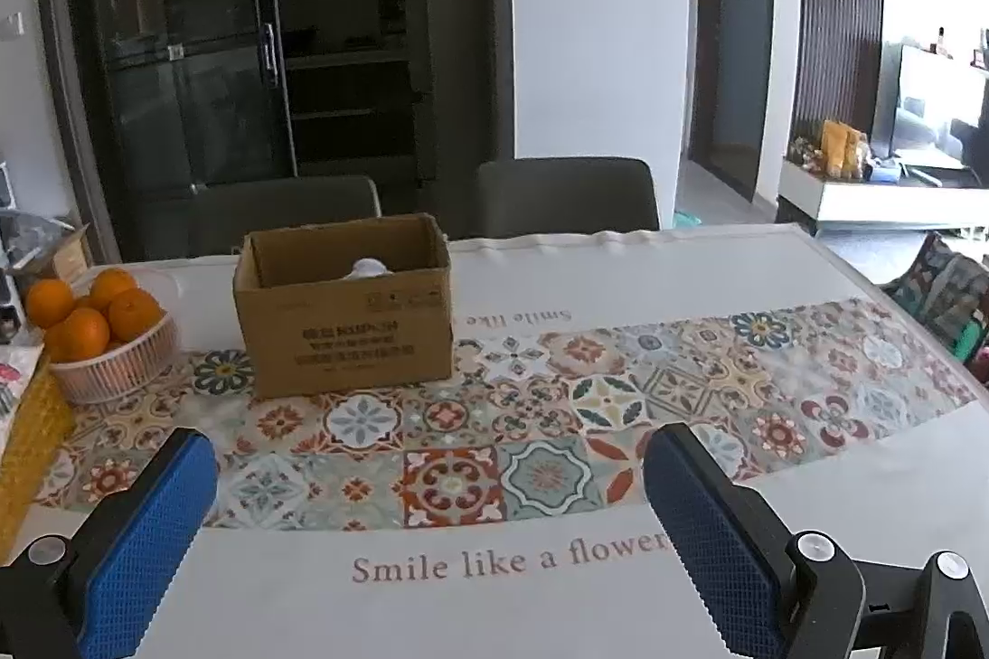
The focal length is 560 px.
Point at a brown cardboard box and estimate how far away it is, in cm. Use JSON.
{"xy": [316, 331], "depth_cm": 59.4}
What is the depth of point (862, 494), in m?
0.419
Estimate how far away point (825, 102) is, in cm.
239.7
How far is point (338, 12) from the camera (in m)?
3.366
